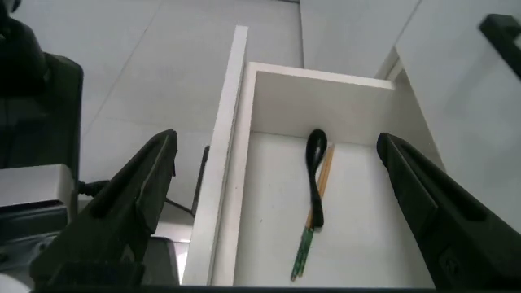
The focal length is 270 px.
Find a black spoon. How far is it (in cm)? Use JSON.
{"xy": [317, 139], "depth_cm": 40.4}
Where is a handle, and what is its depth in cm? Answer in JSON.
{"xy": [498, 29], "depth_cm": 21.1}
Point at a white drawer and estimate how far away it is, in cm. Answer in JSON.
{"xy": [295, 100], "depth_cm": 38.5}
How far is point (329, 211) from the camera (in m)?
0.377
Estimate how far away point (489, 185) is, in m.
0.223
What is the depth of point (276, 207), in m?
0.372
